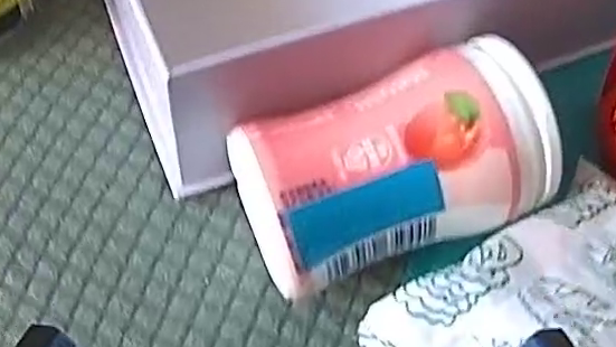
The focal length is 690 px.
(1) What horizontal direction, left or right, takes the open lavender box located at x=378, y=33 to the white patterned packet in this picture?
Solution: Right
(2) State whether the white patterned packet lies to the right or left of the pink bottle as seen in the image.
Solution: Right
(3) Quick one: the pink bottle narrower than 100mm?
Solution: Yes
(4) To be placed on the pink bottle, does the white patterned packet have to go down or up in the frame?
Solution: Up
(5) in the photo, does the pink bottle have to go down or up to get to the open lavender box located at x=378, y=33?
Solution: Up
